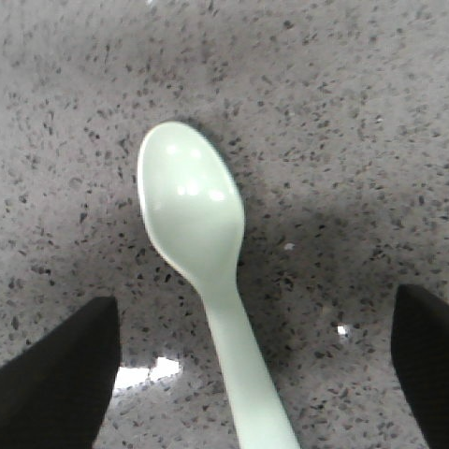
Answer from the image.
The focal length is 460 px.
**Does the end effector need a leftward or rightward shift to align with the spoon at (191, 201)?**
Left.

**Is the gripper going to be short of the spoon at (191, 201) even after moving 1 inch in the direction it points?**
Yes.

